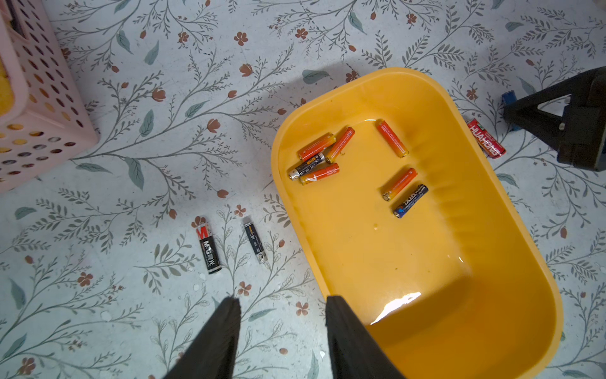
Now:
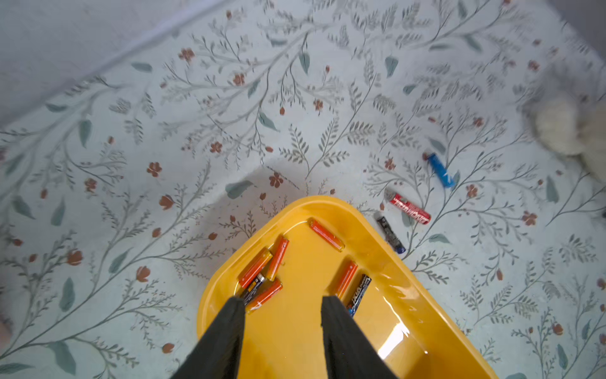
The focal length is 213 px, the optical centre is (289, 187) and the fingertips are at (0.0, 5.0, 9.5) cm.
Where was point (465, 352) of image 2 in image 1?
[530, 264]
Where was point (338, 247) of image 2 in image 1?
[401, 152]
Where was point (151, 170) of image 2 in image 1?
[238, 39]
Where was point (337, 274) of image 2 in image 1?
[393, 177]
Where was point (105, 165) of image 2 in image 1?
[198, 24]
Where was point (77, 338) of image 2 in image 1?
[148, 161]
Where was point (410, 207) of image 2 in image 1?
[486, 136]
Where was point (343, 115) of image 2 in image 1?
[434, 35]
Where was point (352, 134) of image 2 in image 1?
[439, 55]
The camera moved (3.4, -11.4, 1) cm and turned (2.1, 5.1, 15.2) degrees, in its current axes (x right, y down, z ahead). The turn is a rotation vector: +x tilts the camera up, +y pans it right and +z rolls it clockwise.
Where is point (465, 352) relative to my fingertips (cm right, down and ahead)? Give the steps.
In image 1: (530, 264)
Lens distortion: small
Without the rotation = (530, 264) rotated by (-2.1, -5.1, -15.2) degrees = (504, 207)
Disparity in y = 207 - 352 = -145 px
Pixels from centre = 207 - 187 = 20 px
Depth = (focal length * move down - pixels from centre * move ahead) / disparity = (213 * (-11.4) - 20 * 1) / (-145) = (-2428.2 - 20) / (-145) = -2448.2 / (-145) = 16.9 cm
Right of the camera ≈ 14.1 cm
Down from the camera ≈ 12.3 cm
From the fingertips = (right, down, depth) - fingertips = (14.1, 12.3, 16.9) - (0.0, 5.0, 9.5) = (14.1, 7.3, 7.4) cm
Between the fingers? no
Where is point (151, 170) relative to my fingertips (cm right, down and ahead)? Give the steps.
In image 1: (238, 39)
Lens distortion: small, but non-square pixels can throw off triangulation
Depth by eye ≈ 24.0 cm
Right of the camera ≈ -15.4 cm
Down from the camera ≈ -1.8 cm
From the fingertips = (right, down, depth) - fingertips = (-15.4, -1.8, 24.0) - (0.0, 5.0, 9.5) = (-15.4, -6.8, 14.5) cm
Between the fingers? no
